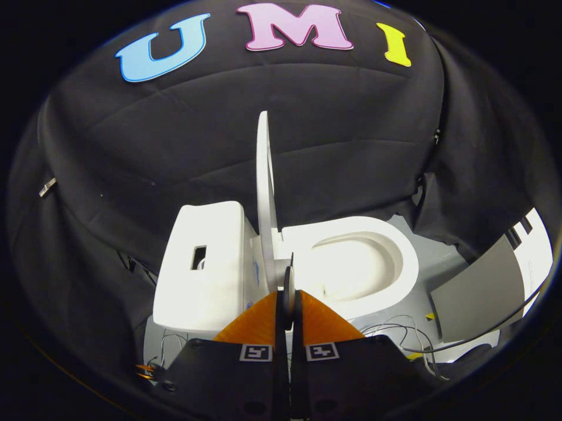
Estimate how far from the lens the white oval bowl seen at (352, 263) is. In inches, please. 26.6in.
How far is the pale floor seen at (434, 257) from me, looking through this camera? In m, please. 0.885m.
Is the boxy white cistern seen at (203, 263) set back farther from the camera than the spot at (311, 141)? No.
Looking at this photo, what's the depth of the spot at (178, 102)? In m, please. 0.442m.
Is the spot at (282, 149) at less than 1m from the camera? Yes.
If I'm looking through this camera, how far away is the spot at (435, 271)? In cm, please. 80.5cm.
